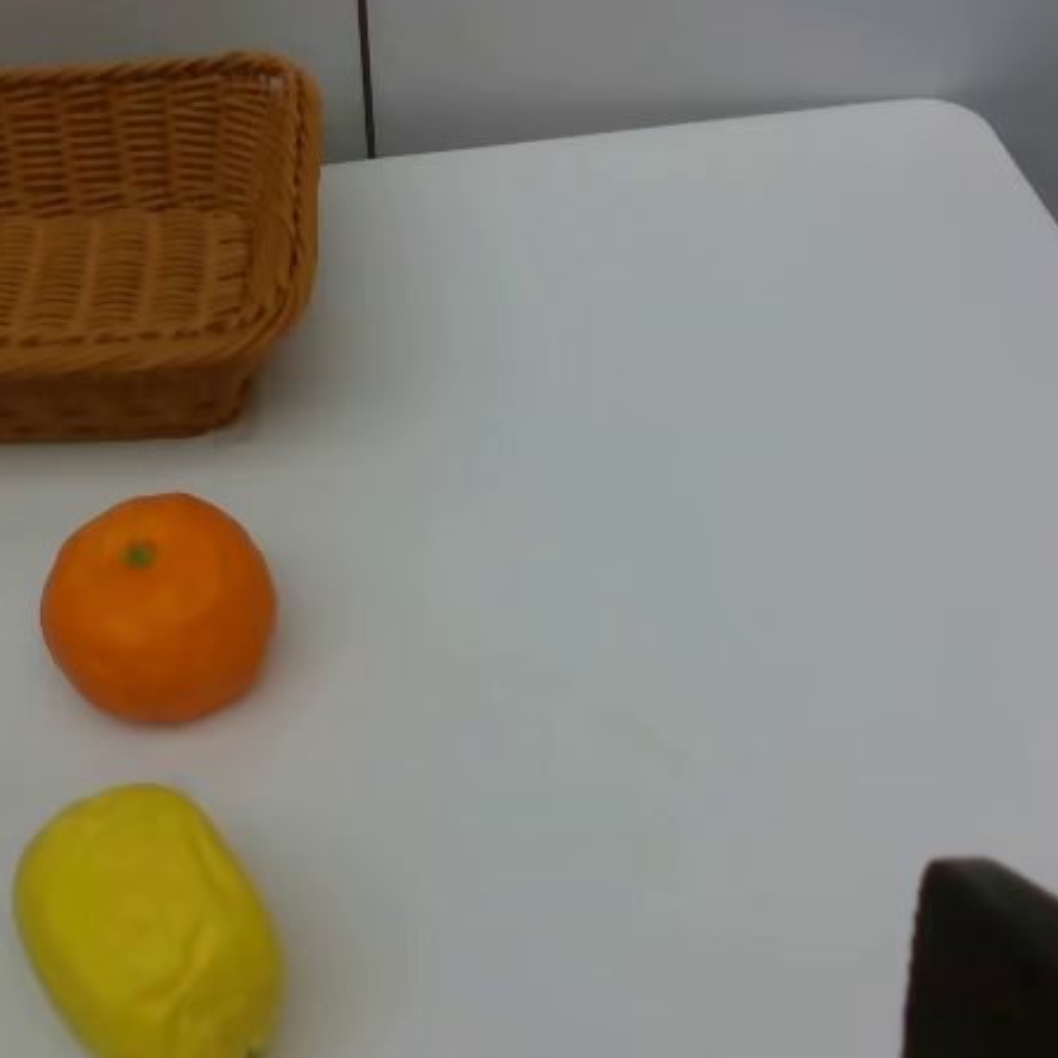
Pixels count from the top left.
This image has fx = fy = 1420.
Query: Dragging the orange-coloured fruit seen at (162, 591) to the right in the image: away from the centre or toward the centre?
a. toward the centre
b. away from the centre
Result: a. toward the centre
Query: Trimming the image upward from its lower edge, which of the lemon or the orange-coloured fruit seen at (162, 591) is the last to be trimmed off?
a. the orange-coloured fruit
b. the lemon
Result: a. the orange-coloured fruit
